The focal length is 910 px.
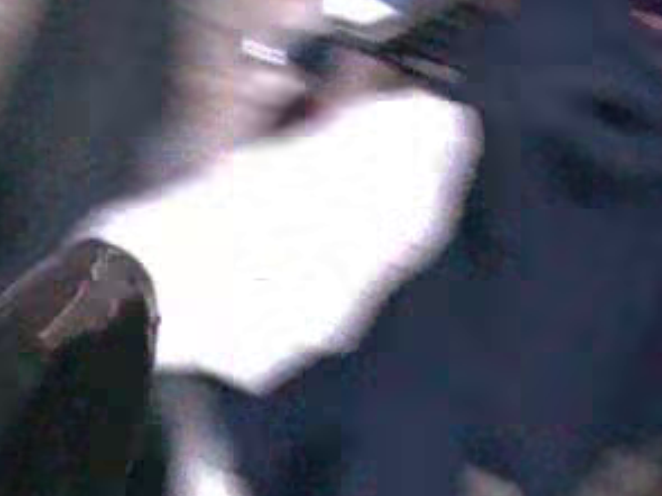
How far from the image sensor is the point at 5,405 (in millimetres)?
69

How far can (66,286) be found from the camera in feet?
0.279

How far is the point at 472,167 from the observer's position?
0.369 metres

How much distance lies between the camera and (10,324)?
7.6 centimetres

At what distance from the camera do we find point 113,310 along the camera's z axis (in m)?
0.089
